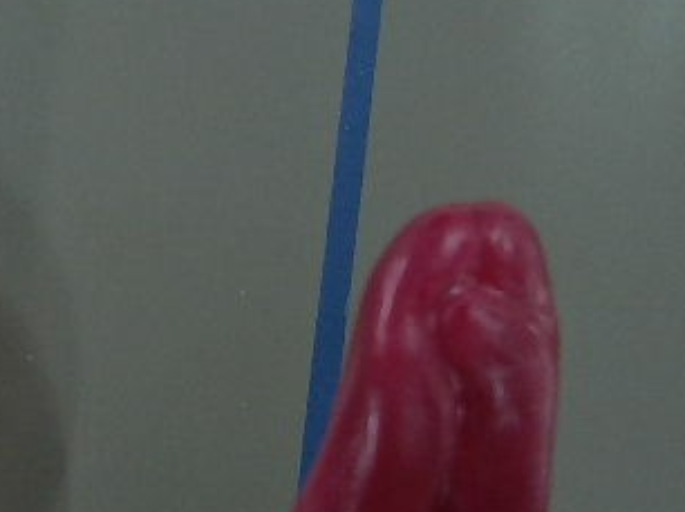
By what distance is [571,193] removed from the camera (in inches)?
14.00

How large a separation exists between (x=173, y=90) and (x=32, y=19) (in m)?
0.06

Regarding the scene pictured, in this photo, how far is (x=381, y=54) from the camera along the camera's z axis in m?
0.36

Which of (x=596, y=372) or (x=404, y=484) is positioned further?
(x=596, y=372)

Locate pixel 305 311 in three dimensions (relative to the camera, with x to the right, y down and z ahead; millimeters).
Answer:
(-13, 19, 349)

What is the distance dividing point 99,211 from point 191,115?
0.04 meters

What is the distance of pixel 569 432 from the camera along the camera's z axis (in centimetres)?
35.0

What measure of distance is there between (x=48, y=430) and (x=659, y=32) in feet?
0.81

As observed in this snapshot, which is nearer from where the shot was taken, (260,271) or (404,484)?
(404,484)

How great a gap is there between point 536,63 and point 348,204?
0.08m

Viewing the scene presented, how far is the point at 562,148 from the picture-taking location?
356 millimetres

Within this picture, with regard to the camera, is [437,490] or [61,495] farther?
[61,495]

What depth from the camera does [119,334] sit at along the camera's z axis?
34.5 centimetres

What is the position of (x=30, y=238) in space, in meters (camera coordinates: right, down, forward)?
(-0.106, -0.006, 0.346)

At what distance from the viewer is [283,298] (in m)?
0.35

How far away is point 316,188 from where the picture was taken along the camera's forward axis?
35.2 cm

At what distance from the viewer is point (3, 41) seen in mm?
350

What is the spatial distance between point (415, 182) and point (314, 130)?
0.04 meters

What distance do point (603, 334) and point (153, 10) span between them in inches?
7.39

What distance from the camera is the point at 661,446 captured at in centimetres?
35.1

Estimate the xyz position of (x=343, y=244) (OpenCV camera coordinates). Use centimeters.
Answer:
(0.0, -0.4, 35.1)
